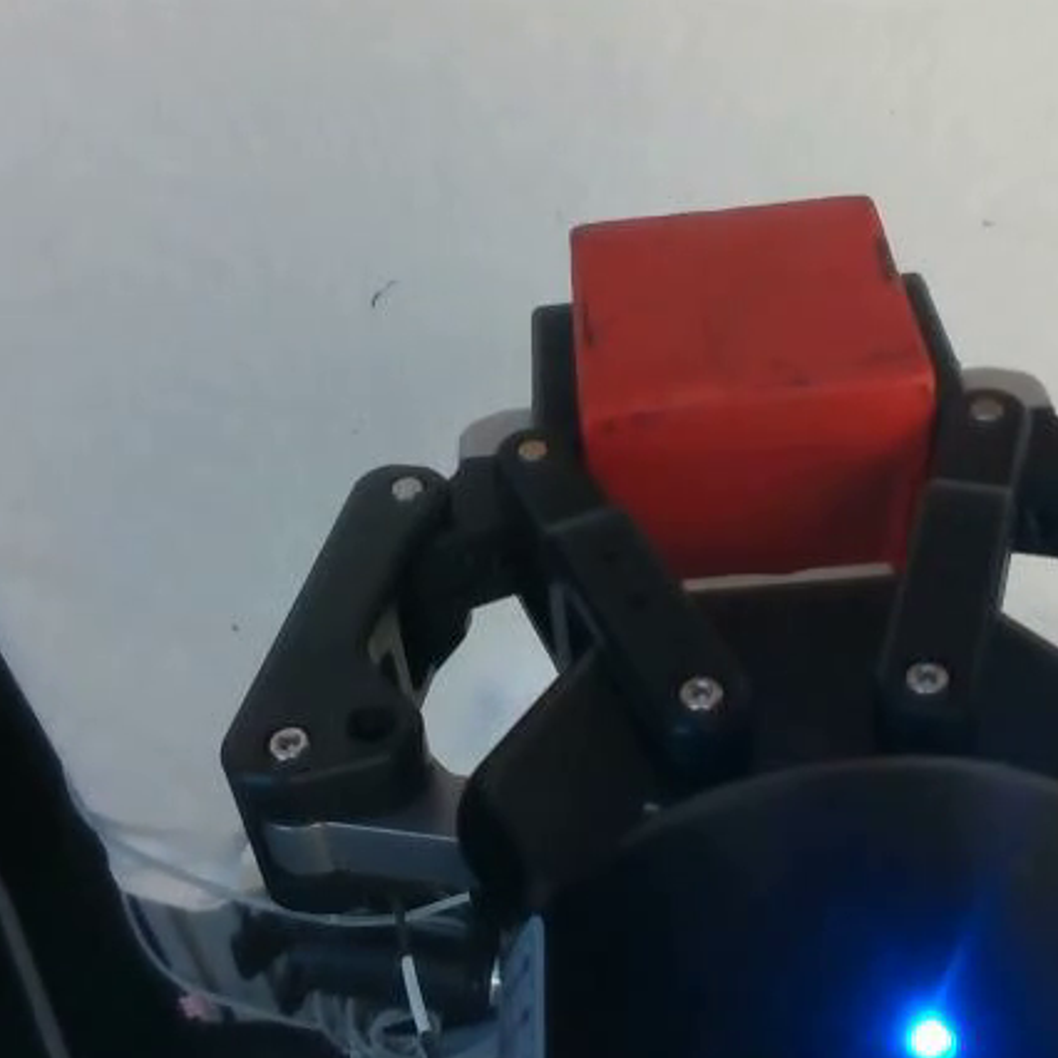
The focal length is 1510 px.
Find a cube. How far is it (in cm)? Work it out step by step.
Location: (748, 388)
Endpoints: (580, 408), (934, 378)
Span in the image = sqrt((934 - 580)^2 + (408 - 378)^2) = 355 px
Actual span ≈ 4.1 cm
Depth = focal length * actual span / span in the image = 1510 * 4.1 / 355 = 17.4 cm
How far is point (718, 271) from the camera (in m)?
0.195
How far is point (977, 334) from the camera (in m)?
0.586
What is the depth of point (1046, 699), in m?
0.140
